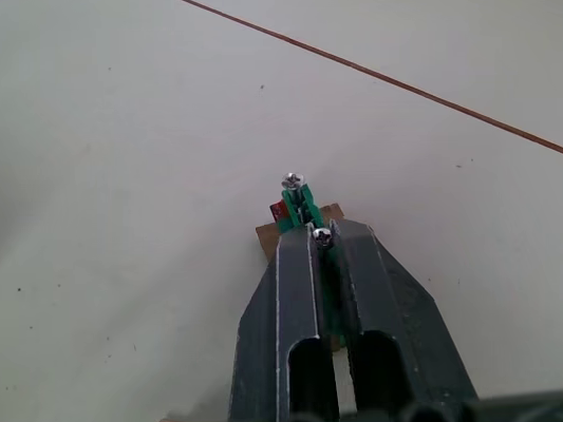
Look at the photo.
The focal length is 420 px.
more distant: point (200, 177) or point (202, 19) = point (202, 19)
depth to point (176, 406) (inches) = 4.5
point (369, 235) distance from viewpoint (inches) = 3.3
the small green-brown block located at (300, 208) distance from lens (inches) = 4.4
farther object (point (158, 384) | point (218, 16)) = point (218, 16)
